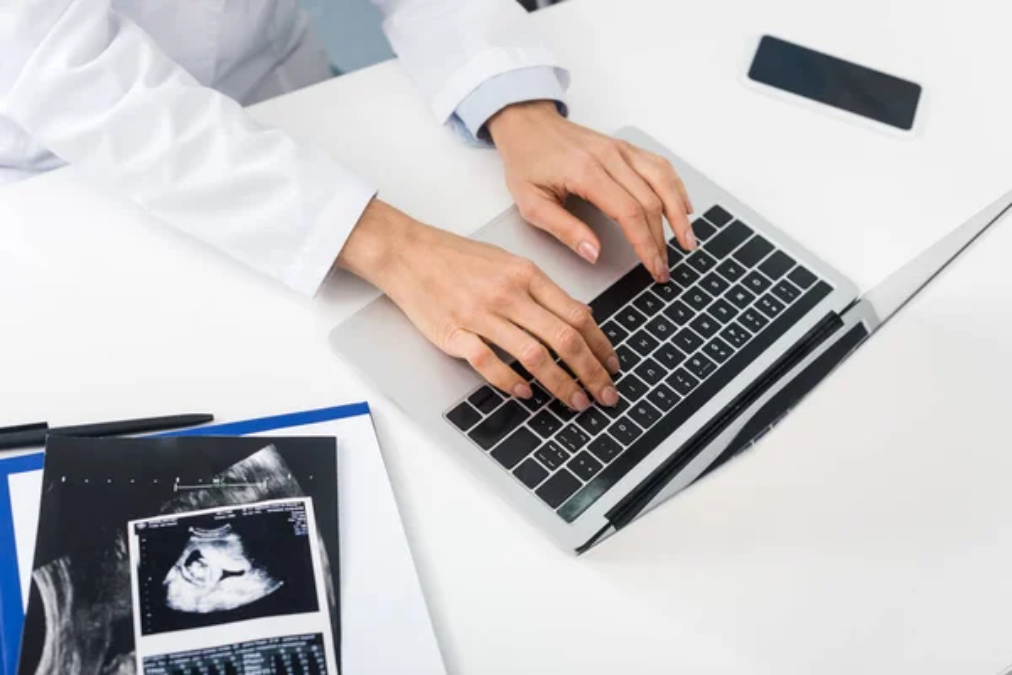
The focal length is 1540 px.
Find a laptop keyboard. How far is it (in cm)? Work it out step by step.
Pixel: (651, 361)
Endpoints: (513, 473), (783, 253)
Span in the image = √((783 - 513)² + (473 - 253)²) = 348 px
True span ≈ 22.4 cm
Depth = focal length · true span / span in the image = 1540 · 22.4 / 348 = 99.1 cm
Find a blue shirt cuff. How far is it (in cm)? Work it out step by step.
Pixel: (503, 98)
Endpoints: (451, 124), (557, 76)
Span in the image = √((557 - 451)² + (124 - 76)²) = 116 px
True span ≈ 8.4 cm
Depth = focal length · true span / span in the image = 1540 · 8.4 / 116 = 111.5 cm
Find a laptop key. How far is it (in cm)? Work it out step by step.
Pixel: (500, 424)
Endpoints: (474, 441), (523, 407)
Span in the image = √((523 - 474)² + (441 - 407)²) = 60 px
True span ≈ 3.7 cm
Depth = focal length · true span / span in the image = 1540 · 3.7 / 60 = 95.0 cm
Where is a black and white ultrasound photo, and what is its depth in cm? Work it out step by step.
Pixel: (225, 567)
Endpoints: (139, 583), (311, 550)
Span in the image = √((311 - 139)² + (583 - 550)²) = 175 px
True span ≈ 9.8 cm
Depth = focal length · true span / span in the image = 1540 · 9.8 / 175 = 86.2 cm
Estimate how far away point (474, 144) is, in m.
1.119
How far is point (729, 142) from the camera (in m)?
1.142
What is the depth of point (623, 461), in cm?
93.5
